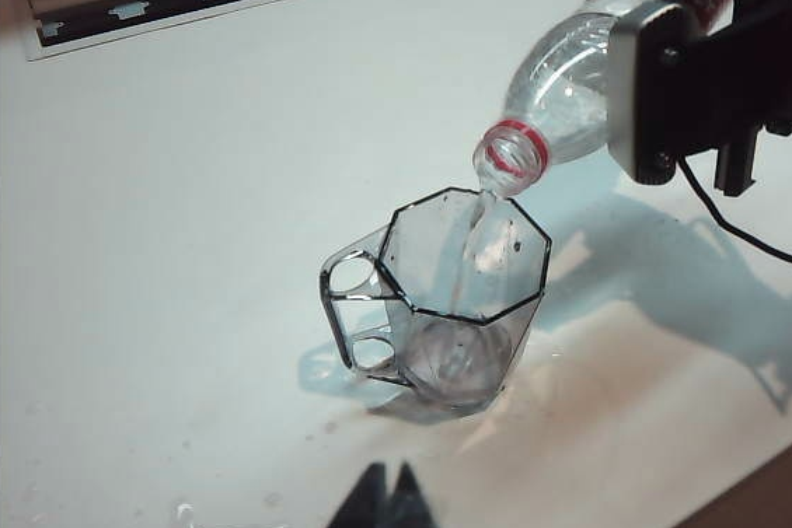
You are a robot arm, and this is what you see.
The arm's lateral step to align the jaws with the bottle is 5.4 centimeters right.
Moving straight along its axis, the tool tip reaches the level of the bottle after 21.3 centimeters.
